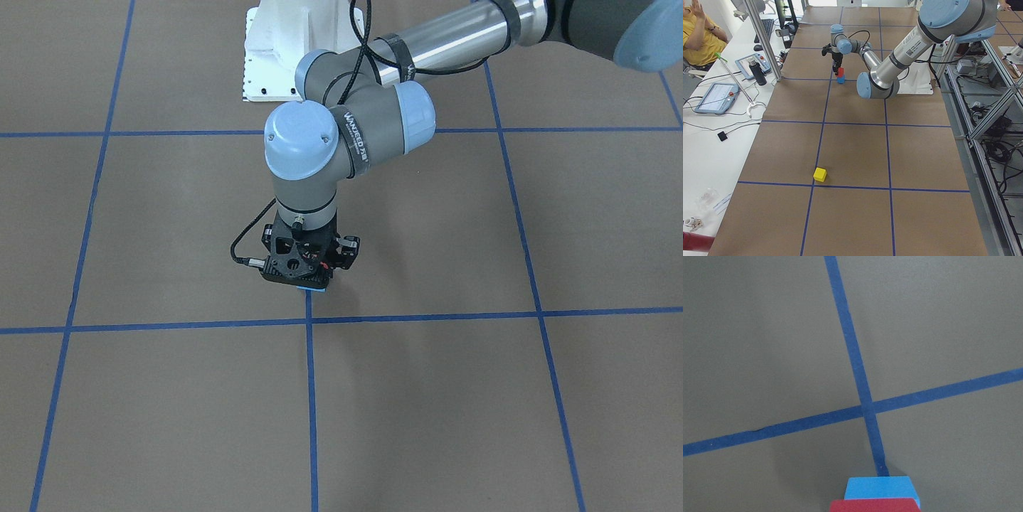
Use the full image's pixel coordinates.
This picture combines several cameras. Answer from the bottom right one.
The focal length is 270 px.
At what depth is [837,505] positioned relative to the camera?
0.490ft

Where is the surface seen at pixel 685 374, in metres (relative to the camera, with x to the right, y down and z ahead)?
(-0.145, -0.008, 0.235)

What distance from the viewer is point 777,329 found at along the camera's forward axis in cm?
23.1

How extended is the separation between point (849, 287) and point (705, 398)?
0.508ft

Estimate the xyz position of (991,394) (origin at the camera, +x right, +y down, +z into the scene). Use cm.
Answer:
(11.3, 0.9, 22.1)

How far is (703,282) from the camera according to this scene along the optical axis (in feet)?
0.770

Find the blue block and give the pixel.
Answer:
(881, 489)

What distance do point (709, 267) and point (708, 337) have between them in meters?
0.061

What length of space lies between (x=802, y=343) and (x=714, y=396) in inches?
3.45

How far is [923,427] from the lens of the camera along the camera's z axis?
224 mm

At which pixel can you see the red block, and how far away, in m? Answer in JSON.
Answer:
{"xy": [873, 509], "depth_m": 0.145}

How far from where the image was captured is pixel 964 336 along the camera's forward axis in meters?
0.223

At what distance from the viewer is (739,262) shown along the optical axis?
0.233 m

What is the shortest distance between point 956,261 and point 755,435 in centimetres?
22.2

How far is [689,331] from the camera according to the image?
0.770 feet

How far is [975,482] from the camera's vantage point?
221 mm
